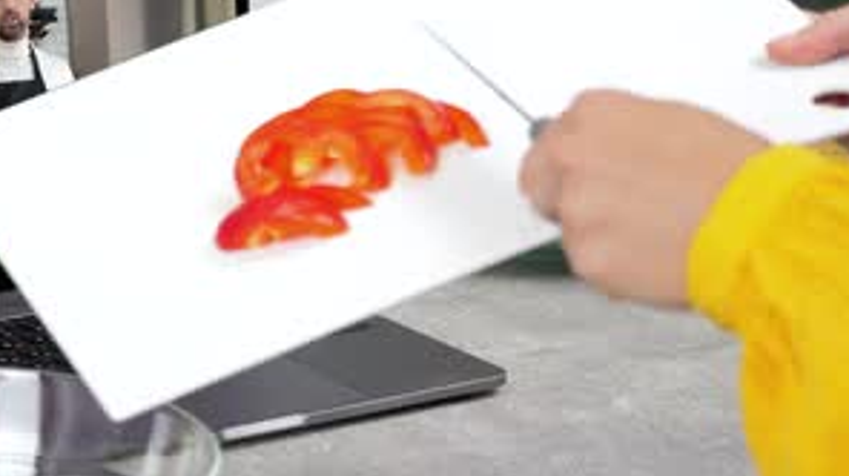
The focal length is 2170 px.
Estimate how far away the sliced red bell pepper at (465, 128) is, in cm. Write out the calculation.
Opposite edges: (443, 102), (475, 148)
Actual span ≈ 2.9 cm
Span in the image = sqrt((475 - 443)^2 + (148 - 102)^2) = 56 px
Distance = focal length * actual span / span in the image = 2170 * 2.9 / 56 = 112.4 cm
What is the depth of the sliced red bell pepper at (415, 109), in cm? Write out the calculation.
Opposite edges: (373, 91), (454, 141)
Actual span ≈ 5.1 cm
Span in the image = sqrt((454 - 373)^2 + (141 - 91)^2) = 95 px
Distance = focal length * actual span / span in the image = 2170 * 5.1 / 95 = 116.5 cm
